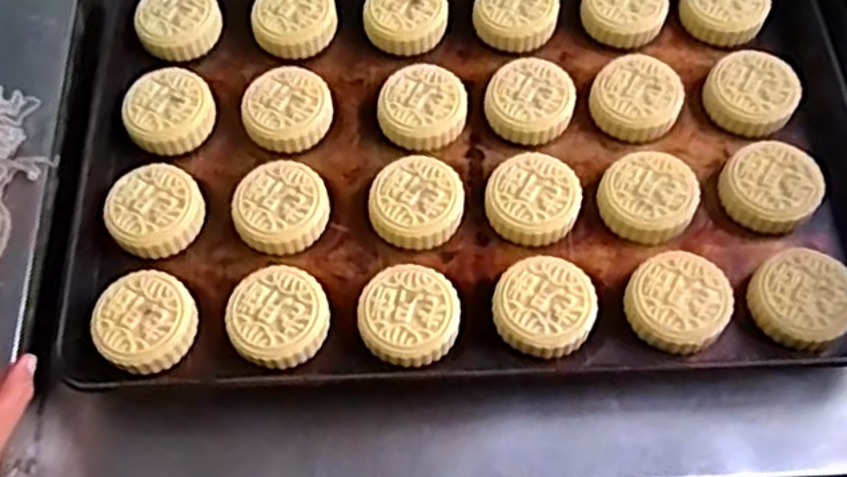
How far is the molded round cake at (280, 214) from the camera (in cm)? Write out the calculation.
Endpoints: (230, 208), (330, 208)
Physical span ≈ 7.6 cm
Span in the image = 330 − 230 = 100 px
Focal length ≈ 820 px
Distance from the camera = focal length × physical span / span in the image = 820 × 7.6 / 100 = 62.3 cm
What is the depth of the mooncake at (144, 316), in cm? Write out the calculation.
Endpoints: (89, 323), (199, 323)
Physical span ≈ 7.8 cm
Span in the image = 199 − 89 = 110 px
Distance from the camera = focal length × physical span / span in the image = 820 × 7.8 / 110 = 58.1 cm
